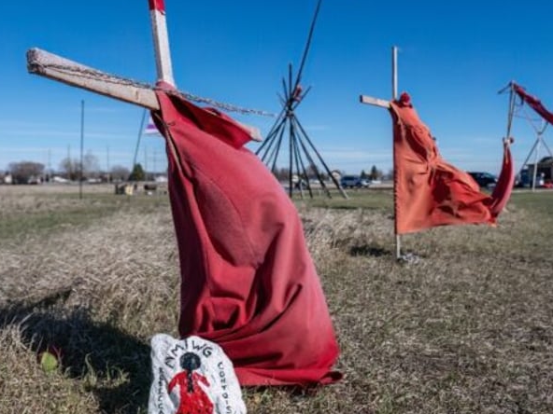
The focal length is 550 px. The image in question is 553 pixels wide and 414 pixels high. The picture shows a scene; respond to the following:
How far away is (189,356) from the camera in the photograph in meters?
2.97

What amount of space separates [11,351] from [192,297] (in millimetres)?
1331

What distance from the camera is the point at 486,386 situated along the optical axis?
3537 millimetres

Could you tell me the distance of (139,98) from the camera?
10.0 feet

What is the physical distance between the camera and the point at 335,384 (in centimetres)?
359

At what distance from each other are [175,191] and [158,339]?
33.6 inches

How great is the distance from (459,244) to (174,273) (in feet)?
19.9

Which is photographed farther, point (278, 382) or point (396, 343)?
point (396, 343)

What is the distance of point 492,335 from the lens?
4629 mm

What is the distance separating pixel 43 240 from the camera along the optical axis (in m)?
10.3

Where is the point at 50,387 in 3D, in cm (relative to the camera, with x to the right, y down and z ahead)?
(-131, 105, 337)

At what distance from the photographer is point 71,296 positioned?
16.5ft

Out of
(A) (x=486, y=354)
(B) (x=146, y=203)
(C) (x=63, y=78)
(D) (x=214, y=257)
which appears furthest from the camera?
(B) (x=146, y=203)

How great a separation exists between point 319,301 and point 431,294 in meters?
3.28

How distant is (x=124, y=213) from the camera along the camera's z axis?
15230 mm

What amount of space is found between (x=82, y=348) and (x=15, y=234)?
9.06m

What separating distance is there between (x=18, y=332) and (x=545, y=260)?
762cm

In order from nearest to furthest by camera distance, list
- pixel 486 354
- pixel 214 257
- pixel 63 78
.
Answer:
pixel 63 78 → pixel 214 257 → pixel 486 354

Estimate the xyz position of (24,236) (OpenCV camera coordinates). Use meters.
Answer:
(-5.07, 0.59, 11.67)

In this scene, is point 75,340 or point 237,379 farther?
point 75,340

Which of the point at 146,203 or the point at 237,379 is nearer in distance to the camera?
the point at 237,379

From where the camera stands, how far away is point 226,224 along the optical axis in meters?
3.18

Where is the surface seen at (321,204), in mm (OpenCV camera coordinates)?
(1542, -79, 18596)
